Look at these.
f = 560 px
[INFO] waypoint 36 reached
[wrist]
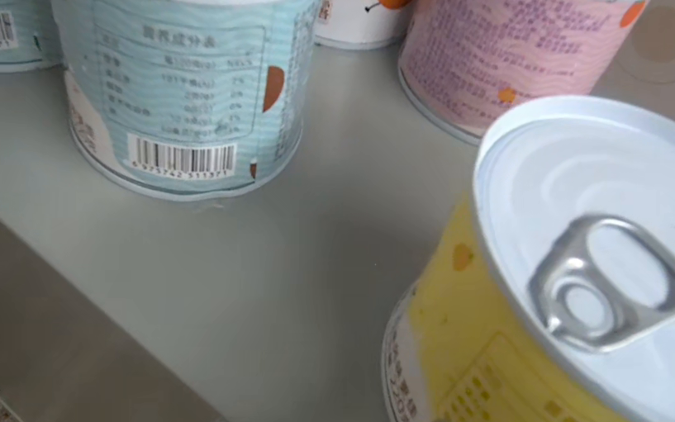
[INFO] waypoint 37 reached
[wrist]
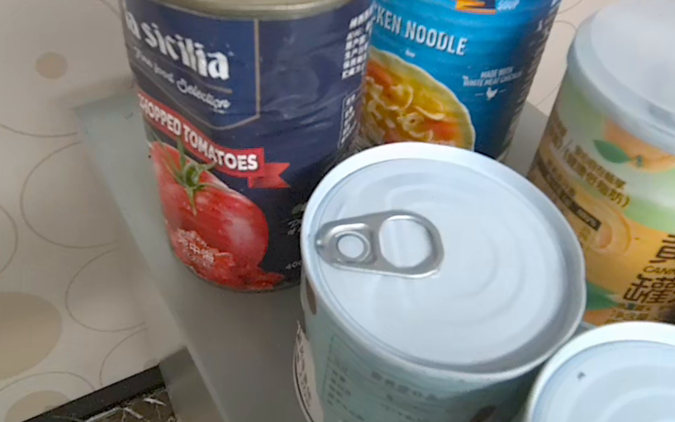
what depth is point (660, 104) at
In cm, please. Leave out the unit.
15.4
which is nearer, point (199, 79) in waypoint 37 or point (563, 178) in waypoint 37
point (199, 79) in waypoint 37
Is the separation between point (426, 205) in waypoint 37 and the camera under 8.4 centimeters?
no
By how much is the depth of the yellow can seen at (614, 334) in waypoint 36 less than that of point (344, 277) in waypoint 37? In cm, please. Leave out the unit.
4.8
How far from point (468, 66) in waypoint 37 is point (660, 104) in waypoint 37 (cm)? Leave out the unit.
7.4
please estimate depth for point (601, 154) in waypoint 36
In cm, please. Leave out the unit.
11.9
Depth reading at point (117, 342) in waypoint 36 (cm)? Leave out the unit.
14.7
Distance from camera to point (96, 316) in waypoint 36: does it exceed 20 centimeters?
no
